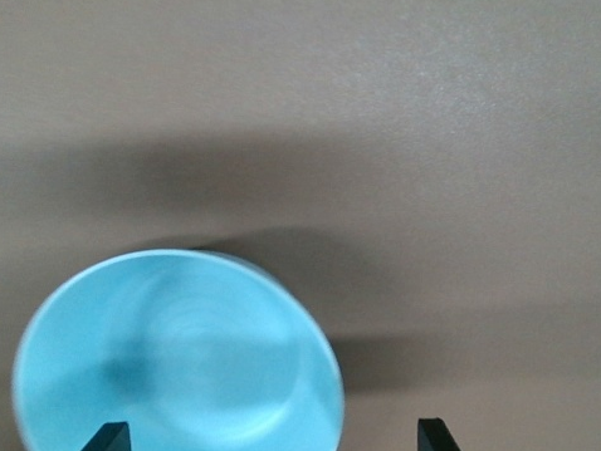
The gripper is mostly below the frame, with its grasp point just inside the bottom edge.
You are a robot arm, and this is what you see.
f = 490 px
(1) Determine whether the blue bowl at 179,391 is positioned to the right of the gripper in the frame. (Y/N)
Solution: N
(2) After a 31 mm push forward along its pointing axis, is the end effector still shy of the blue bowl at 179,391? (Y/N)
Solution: Y
